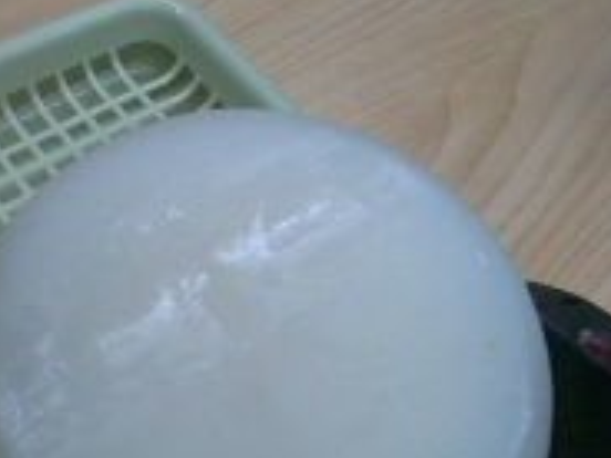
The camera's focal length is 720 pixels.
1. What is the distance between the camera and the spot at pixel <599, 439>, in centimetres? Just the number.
8.0
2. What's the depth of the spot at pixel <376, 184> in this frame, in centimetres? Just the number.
8.3
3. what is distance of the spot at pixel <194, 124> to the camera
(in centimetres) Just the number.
8.5
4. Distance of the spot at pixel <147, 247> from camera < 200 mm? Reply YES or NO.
YES
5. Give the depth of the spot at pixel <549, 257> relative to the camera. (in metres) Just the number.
0.250
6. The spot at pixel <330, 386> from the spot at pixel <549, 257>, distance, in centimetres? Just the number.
19.4
